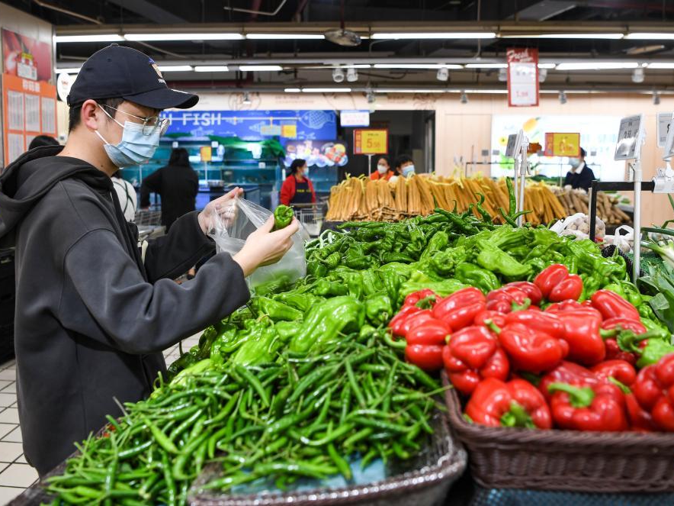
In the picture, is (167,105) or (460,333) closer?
(460,333)

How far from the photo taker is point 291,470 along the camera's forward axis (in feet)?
4.55

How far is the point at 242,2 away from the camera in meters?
13.6

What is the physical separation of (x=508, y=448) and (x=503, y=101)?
49.7ft

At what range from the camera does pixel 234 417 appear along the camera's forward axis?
64.3 inches

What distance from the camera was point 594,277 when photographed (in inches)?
93.7

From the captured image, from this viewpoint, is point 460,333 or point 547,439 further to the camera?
point 460,333

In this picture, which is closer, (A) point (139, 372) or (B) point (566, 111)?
(A) point (139, 372)

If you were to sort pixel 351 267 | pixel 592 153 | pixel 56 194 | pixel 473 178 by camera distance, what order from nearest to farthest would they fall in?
pixel 56 194 → pixel 351 267 → pixel 473 178 → pixel 592 153

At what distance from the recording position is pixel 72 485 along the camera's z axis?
5.14 ft

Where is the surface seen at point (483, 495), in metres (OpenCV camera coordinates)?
(0.34, 0.57, 1.43)

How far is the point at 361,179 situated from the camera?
728 cm

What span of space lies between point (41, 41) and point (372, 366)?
6508mm

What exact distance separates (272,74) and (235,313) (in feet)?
47.4

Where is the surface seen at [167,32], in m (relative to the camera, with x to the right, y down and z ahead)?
(-2.31, -3.01, 8.43)

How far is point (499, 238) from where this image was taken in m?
2.71

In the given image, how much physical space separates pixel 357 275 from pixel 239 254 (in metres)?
0.66

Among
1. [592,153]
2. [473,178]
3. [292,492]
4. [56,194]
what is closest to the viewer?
[292,492]

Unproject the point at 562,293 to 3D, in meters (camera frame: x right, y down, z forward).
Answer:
(0.76, 0.14, 2.04)

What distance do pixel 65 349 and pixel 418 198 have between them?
16.9ft

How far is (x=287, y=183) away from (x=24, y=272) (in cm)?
831

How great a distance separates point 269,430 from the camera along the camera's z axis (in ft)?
4.96

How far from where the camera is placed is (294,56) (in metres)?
11.6
